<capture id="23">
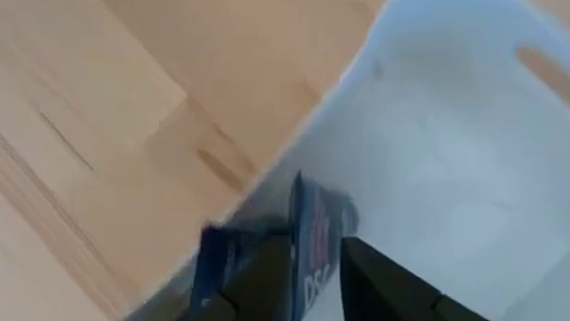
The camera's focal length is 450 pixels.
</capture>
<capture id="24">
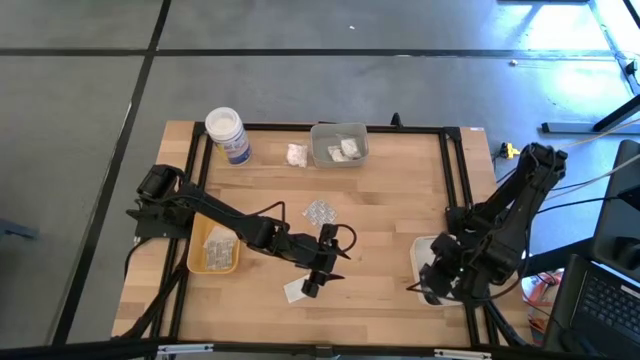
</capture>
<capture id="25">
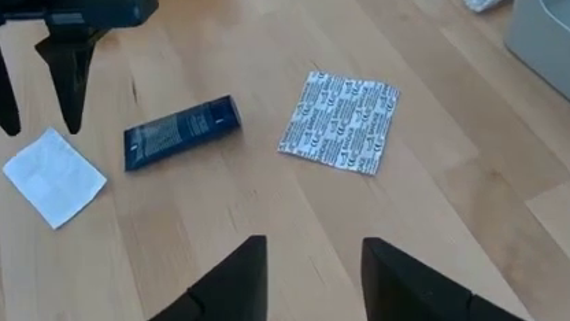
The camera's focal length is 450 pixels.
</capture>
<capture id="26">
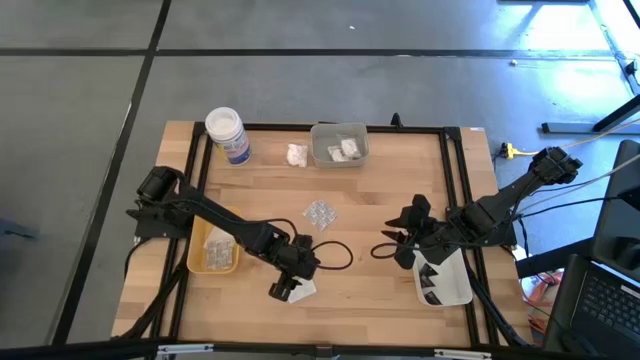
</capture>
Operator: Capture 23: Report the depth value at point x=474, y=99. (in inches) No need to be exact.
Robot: 8
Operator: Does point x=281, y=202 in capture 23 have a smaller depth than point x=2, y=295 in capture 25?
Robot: yes
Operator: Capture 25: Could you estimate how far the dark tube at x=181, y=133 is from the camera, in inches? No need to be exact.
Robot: 14
